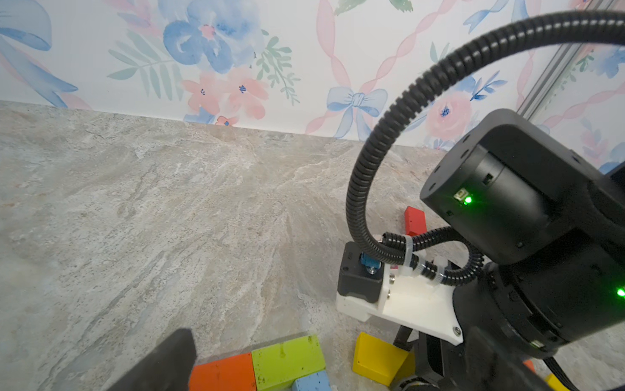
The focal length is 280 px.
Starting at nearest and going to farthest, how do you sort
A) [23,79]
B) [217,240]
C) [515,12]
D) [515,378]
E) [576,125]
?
[515,378] < [217,240] < [23,79] < [515,12] < [576,125]

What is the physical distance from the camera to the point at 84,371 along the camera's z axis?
22.6 centimetres

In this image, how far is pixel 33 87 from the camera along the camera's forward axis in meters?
0.435

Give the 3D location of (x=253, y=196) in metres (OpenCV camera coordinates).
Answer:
(-0.079, 0.000, 0.398)

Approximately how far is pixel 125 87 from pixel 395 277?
488 mm

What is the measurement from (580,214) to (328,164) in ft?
1.316

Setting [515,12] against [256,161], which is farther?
[515,12]

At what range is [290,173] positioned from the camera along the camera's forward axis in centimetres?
45.8

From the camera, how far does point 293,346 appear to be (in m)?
0.256

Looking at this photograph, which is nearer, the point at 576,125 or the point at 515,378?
the point at 515,378

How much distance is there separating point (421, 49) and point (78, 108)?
612 mm

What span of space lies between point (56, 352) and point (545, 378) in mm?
448

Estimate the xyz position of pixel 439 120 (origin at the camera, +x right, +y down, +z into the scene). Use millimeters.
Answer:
(308, -170, 659)

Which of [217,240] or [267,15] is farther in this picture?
[267,15]

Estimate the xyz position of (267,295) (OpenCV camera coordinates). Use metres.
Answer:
(-0.044, 0.094, 0.300)

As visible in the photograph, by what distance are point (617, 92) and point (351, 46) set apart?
0.569 metres

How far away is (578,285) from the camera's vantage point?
132 mm

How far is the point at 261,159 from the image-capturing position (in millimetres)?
462

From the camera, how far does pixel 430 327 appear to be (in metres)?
0.190

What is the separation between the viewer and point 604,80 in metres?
0.559

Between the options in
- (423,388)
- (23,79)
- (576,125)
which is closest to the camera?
(423,388)

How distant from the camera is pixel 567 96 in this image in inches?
24.46

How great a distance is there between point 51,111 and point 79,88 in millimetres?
52
